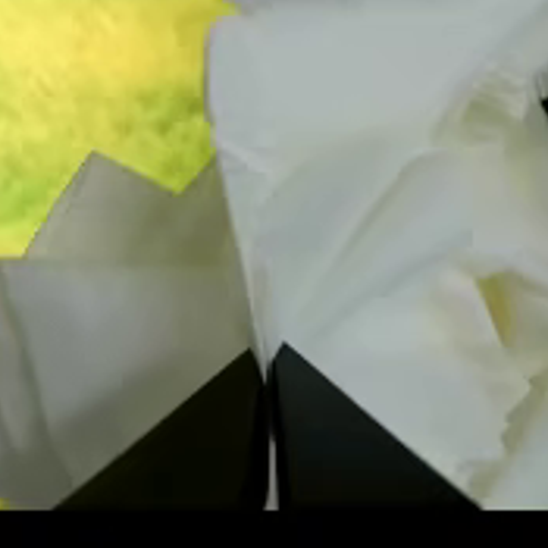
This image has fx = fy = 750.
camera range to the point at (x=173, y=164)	229 mm.
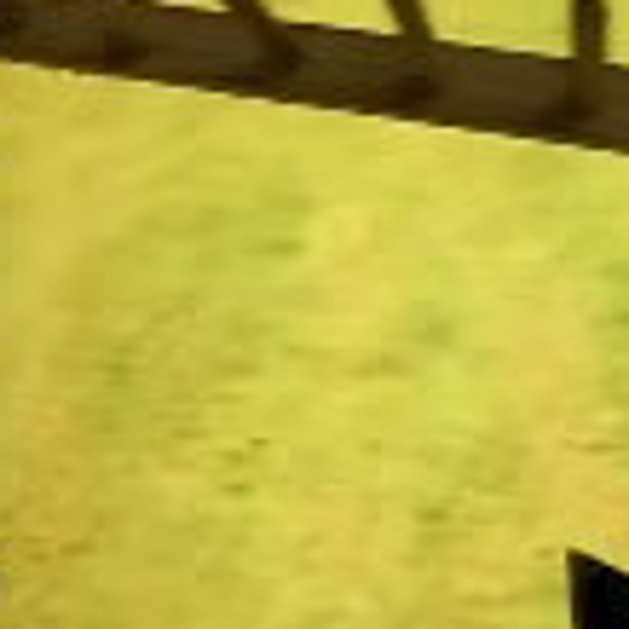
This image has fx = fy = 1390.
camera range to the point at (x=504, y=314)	366 mm.
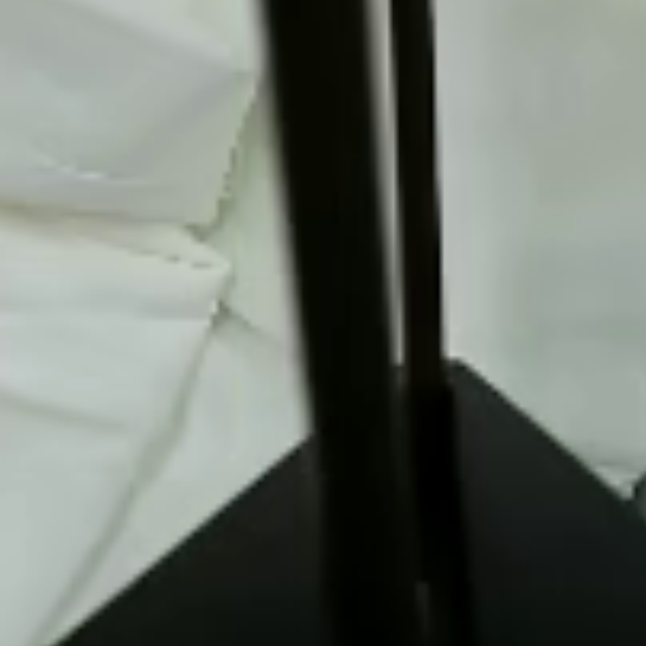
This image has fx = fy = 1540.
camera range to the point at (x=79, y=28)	283 mm.
